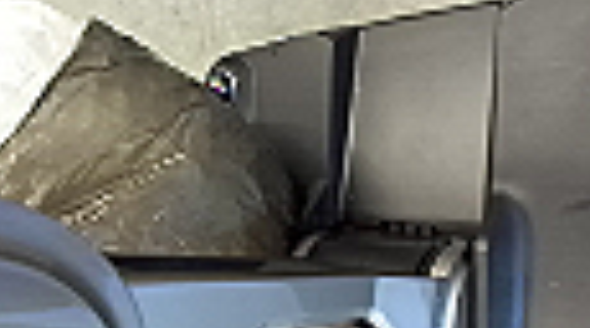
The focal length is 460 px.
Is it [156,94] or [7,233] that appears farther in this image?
[156,94]

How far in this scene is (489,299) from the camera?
0.385 meters

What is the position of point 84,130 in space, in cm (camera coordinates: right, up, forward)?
(-17.1, 2.7, 40.2)

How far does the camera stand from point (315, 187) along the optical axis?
557mm

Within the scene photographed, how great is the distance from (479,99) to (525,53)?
0.077 meters

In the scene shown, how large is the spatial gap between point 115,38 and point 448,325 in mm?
377

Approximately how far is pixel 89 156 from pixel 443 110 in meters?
0.352

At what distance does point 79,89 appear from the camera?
0.408 metres

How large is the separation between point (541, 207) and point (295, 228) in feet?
0.840

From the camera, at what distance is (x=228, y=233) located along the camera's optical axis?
411mm

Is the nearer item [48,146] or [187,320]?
[187,320]

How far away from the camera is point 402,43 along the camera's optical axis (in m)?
0.551

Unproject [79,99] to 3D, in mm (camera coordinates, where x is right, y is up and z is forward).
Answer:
(-176, 52, 407)

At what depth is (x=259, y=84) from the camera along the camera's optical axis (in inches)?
24.67

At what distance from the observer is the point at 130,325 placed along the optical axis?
161mm

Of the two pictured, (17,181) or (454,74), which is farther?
(454,74)

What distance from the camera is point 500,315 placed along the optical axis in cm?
38.5
